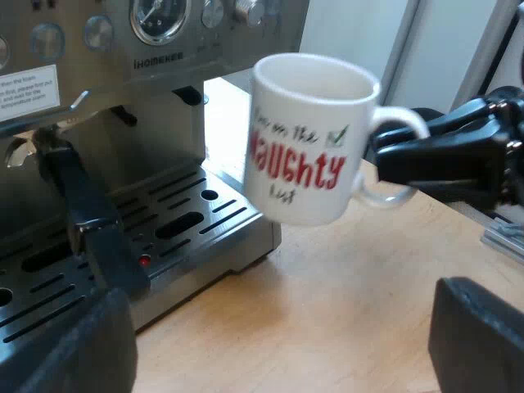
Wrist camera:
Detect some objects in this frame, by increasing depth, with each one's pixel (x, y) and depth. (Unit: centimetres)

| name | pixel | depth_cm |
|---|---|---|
| black portafilter | [94, 224] | 26.5 |
| silver espresso machine | [104, 181] | 48.5 |

